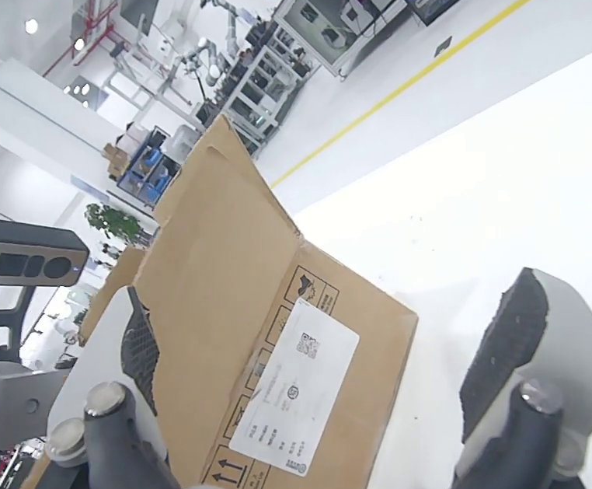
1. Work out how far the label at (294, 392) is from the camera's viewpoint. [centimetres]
30.2
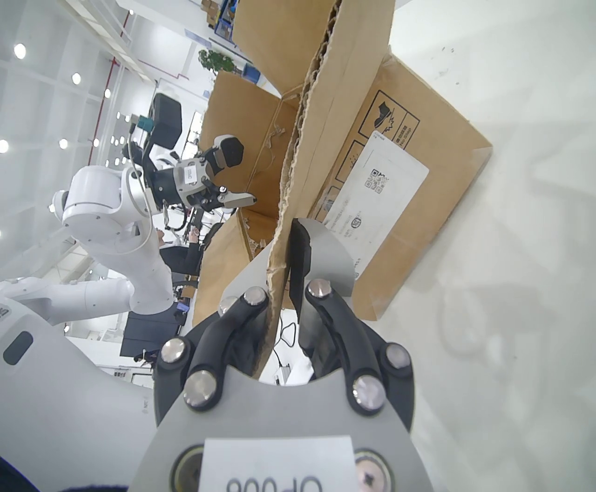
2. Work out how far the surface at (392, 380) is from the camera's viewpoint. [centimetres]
6.3
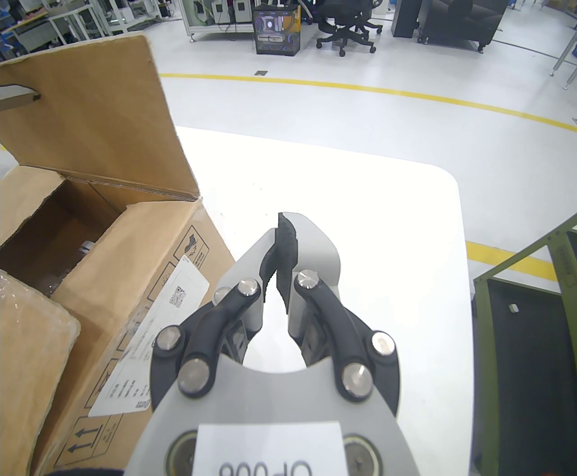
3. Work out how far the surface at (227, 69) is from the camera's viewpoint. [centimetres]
220.3
